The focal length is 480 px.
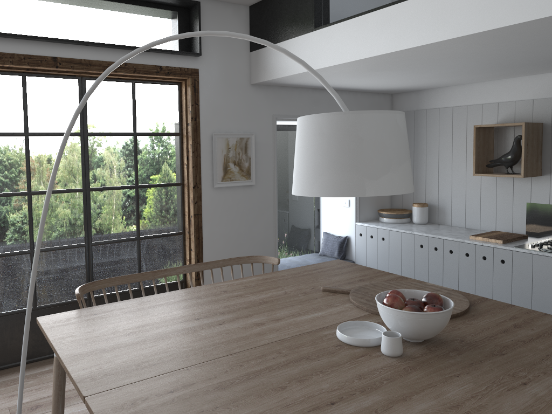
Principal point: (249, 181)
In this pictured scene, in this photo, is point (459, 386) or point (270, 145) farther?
point (270, 145)

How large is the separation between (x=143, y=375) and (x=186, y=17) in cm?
316

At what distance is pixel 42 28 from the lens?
348 centimetres

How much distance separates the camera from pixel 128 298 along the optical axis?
155 inches

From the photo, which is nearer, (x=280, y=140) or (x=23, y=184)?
(x=23, y=184)

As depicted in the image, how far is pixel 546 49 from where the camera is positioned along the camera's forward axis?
9.79 ft

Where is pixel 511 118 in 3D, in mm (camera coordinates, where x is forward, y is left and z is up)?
(4259, -2348, 560)

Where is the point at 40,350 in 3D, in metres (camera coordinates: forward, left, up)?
(3.59, 1.56, -1.27)

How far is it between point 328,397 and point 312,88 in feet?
11.6

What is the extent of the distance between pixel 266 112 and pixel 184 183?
3.33ft

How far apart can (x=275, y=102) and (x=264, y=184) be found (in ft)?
2.56

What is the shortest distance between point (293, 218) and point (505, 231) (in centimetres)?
214

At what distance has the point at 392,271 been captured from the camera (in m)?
4.75

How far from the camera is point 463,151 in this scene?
466 cm

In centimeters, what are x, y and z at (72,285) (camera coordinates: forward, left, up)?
(370, 136, -81)

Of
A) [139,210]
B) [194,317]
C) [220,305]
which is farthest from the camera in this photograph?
[139,210]

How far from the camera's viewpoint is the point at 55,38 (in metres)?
3.35

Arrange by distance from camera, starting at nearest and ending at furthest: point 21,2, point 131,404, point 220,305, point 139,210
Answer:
point 131,404
point 220,305
point 21,2
point 139,210

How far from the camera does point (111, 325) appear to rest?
223cm

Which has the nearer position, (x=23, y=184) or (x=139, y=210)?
(x=23, y=184)

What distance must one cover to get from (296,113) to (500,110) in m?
1.85

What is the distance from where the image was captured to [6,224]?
135 inches

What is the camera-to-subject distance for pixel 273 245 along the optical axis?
455cm
